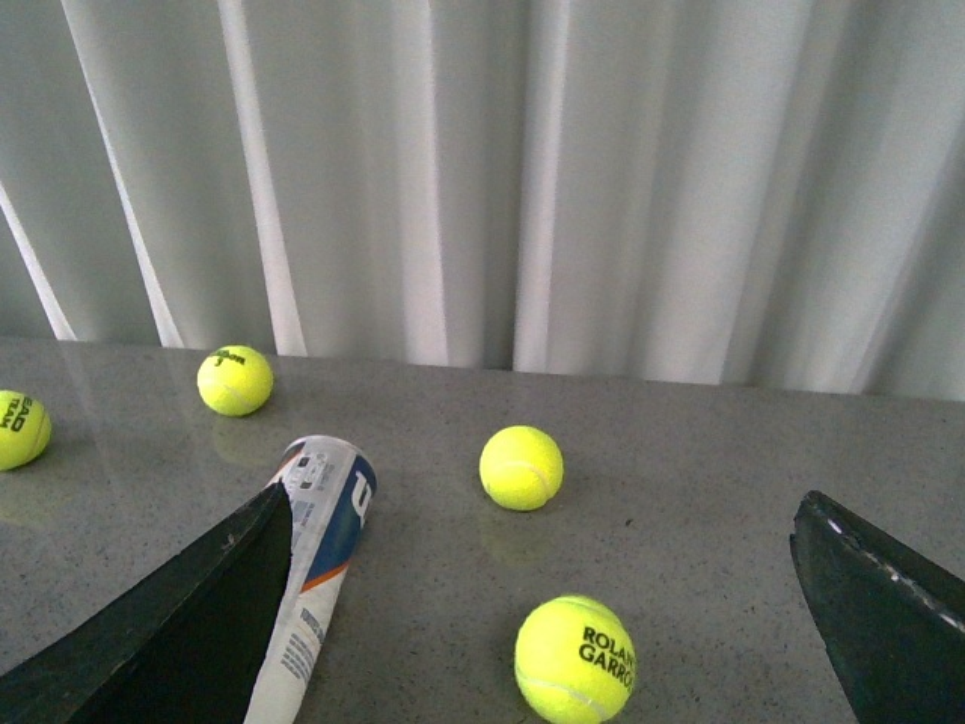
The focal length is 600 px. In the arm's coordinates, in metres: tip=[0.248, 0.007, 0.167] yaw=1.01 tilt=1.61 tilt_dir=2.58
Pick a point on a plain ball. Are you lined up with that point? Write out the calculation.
Plain ball: at (520, 466)
Where the gripper would land if lowered vertically: below the image
Offset right in the image ≈ 0.015 m
Offset up in the image ≈ 0.290 m
Image right, in the arm's axes = (cos(yaw), sin(yaw)) = (cos(1.01), sin(1.01)) = (0.532, 0.847)
Image up, in the arm's axes = (-sin(yaw), cos(yaw)) = (-0.847, 0.532)
Move = offset right × image right + offset up × image up = 0.015 × (0.532, 0.847) + 0.290 × (-0.847, 0.532) = (-0.238, 0.167) m
Target = tip + move = (0.248, 0.007) + (-0.238, 0.167) = (0.010, 0.174) m
Distance to move = √((-0.238)² + 0.167²) = 0.291 m
Lined up (within 0.02 m)? 0.291 ≥ 0.02, so no
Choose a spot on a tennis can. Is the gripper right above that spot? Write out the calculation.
Tennis can: at (314, 573)
Where the gripper would land if lowered vertically: below the image
Offset right in the image ≈ -0.115 m
Offset up in the image ≈ 0.185 m
Image right, in the arm's axes = (cos(yaw), sin(yaw)) = (cos(1.01), sin(1.01)) = (0.532, 0.847)
Image up, in the arm's axes = (-sin(yaw), cos(yaw)) = (-0.847, 0.532)
Move = offset right × image right + offset up × image up = -0.115 × (0.532, 0.847) + 0.185 × (-0.847, 0.532) = (-0.218, 0.001) m
Target = tip + move = (0.248, 0.007) + (-0.218, 0.001) = (0.030, 0.008) m
Distance to move = √((-0.218)² + 0.001²) = 0.218 m
Lined up (within 0.02 m)? 0.218 ≥ 0.02, so no
